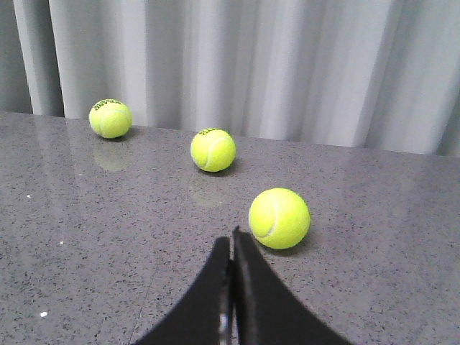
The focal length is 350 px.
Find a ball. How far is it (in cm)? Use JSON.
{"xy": [278, 212], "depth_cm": 37.0}
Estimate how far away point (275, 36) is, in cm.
60.6
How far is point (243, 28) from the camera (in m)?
0.612
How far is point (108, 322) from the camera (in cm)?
30.2
